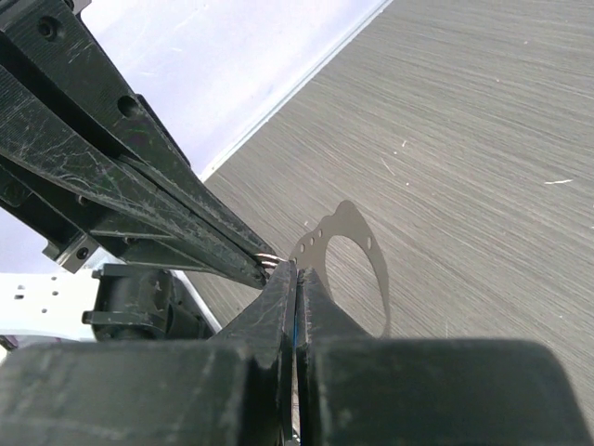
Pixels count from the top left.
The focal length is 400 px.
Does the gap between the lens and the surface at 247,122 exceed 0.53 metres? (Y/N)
Y
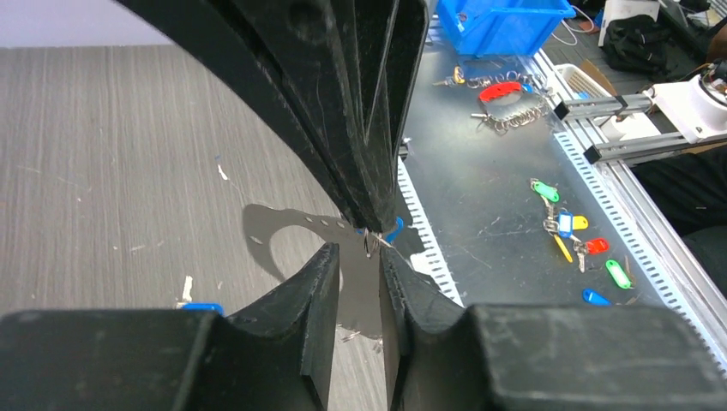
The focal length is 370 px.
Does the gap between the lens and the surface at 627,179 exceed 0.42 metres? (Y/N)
Y
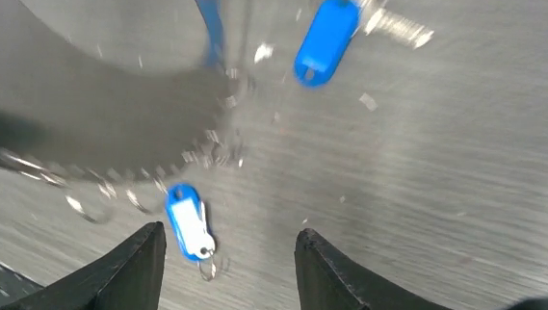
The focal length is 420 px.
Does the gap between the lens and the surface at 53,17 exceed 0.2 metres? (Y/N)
Y
